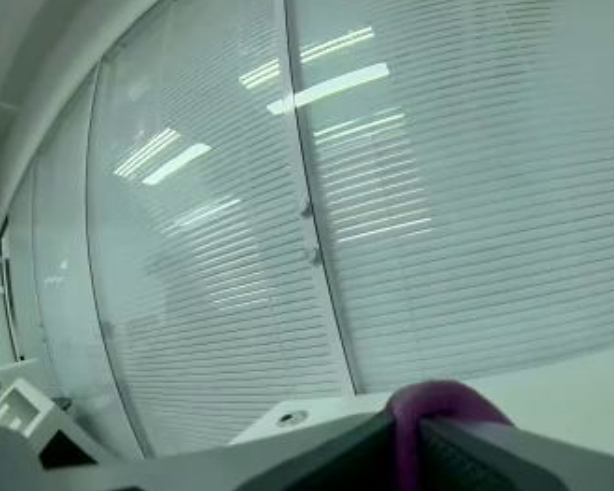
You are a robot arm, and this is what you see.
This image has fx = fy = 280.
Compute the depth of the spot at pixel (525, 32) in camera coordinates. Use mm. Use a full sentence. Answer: The spot at pixel (525, 32) sits 412mm from the camera.
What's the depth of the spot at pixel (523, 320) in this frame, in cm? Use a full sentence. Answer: Seen from the camera, the spot at pixel (523, 320) lies at a depth of 42.7cm.
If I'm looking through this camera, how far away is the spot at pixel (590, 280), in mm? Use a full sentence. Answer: The depth of the spot at pixel (590, 280) is 356mm.
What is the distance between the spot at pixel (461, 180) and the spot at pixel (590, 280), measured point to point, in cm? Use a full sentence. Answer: The Euclidean distance from the spot at pixel (461, 180) to the spot at pixel (590, 280) measures 33.7cm.
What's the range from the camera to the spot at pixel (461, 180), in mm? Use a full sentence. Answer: The depth of the spot at pixel (461, 180) is 492mm.
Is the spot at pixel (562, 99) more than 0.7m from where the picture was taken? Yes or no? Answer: no
